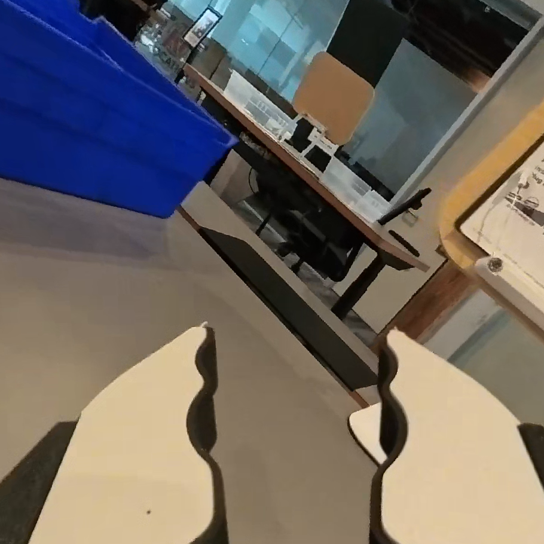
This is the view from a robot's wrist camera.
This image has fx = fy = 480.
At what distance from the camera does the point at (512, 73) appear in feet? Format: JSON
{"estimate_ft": 12.5}

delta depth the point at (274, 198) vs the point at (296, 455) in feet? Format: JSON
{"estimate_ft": 7.6}

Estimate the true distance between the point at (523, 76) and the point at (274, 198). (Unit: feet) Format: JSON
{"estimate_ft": 7.8}

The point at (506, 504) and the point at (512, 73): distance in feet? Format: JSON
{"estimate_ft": 14.3}

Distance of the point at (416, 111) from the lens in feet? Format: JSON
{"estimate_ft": 13.6}

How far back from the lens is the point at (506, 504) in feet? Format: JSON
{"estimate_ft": 0.2}

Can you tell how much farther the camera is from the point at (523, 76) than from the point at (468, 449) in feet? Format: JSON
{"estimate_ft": 12.1}

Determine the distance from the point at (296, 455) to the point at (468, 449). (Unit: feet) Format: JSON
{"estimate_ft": 0.7}

